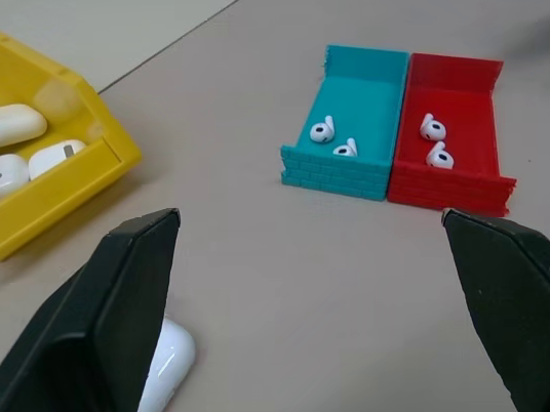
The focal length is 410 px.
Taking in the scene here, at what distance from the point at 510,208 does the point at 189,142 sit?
0.23m

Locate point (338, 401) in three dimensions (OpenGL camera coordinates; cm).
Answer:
(2.9, -9.2, -18.9)

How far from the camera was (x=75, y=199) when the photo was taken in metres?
0.25

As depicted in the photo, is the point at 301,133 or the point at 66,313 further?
the point at 301,133

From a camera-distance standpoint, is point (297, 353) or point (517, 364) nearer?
point (517, 364)

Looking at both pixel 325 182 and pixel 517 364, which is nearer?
pixel 517 364

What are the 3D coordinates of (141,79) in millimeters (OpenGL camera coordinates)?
(-130, 123, -387)

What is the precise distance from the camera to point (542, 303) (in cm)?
6.7

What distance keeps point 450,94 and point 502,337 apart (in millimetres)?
310

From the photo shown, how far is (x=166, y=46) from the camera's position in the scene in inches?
16.88

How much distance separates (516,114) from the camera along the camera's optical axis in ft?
1.06

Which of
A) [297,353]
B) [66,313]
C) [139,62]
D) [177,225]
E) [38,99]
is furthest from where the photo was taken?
[139,62]

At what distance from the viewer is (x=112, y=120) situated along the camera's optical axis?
0.26m

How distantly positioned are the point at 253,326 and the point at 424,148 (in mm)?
181

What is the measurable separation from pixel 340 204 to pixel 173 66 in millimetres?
241

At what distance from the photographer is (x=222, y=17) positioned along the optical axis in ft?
1.54

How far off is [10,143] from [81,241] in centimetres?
10.9

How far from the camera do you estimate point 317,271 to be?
23.6 cm

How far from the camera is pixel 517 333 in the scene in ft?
0.24

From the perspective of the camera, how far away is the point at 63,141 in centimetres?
28.0

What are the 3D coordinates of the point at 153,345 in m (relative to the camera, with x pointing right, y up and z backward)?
(-0.025, -0.029, -0.082)

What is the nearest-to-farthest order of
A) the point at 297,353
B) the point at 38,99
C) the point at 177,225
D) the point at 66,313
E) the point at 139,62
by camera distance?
the point at 66,313 → the point at 177,225 → the point at 297,353 → the point at 38,99 → the point at 139,62

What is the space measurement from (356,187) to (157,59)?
26.5 centimetres
